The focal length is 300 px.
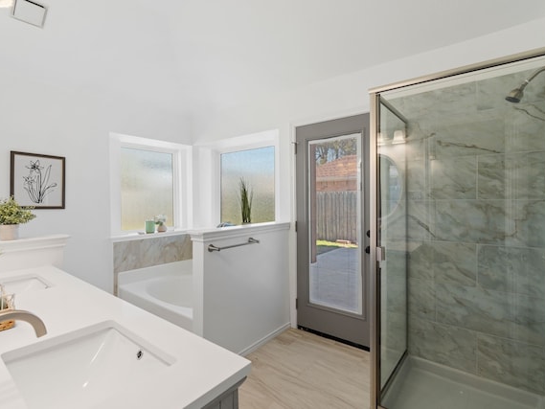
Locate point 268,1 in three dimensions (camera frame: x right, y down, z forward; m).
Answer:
(-0.03, -1.40, 2.04)

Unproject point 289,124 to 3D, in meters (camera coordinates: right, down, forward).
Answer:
(0.16, -0.75, 2.75)

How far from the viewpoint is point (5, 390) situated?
2.10ft

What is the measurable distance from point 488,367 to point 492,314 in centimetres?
30

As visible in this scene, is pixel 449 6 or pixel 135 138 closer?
pixel 449 6

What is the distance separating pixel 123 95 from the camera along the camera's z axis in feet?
9.41

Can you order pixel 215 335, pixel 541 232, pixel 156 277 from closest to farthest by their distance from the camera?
1. pixel 541 232
2. pixel 215 335
3. pixel 156 277

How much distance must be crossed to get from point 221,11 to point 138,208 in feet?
7.10

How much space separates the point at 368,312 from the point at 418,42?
6.61 ft

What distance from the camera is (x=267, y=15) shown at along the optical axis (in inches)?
83.9

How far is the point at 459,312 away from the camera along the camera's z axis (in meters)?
1.85

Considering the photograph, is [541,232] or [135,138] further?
[135,138]

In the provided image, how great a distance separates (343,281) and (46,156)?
8.81 feet

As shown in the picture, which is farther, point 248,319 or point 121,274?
point 121,274

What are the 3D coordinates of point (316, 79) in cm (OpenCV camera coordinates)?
(37, -107, 253)

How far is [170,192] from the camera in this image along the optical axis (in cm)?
365

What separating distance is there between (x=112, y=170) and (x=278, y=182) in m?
1.65

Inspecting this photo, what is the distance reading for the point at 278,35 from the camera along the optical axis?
7.40ft

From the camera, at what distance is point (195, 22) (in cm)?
234

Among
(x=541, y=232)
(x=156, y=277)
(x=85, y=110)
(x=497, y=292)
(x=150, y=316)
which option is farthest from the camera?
(x=156, y=277)

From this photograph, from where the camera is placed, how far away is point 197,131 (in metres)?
3.53

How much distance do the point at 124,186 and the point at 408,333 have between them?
2966 millimetres

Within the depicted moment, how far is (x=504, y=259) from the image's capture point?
5.45ft
